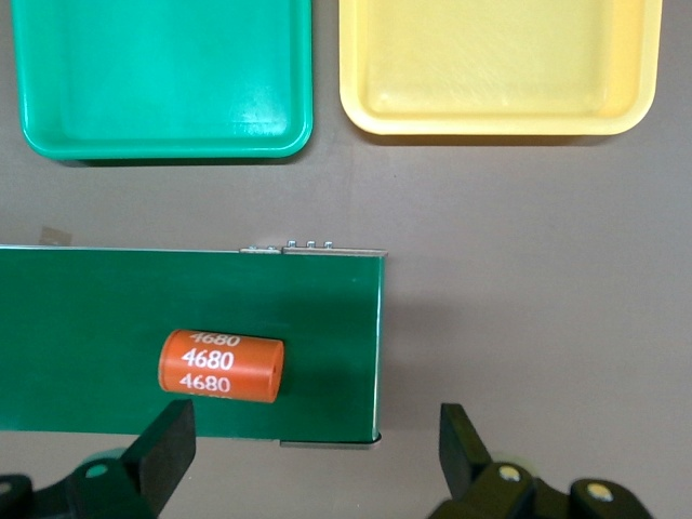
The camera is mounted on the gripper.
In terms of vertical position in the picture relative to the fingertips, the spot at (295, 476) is further down.
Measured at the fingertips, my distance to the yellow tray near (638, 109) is 36.8 centimetres.
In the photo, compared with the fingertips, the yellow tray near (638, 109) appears higher.
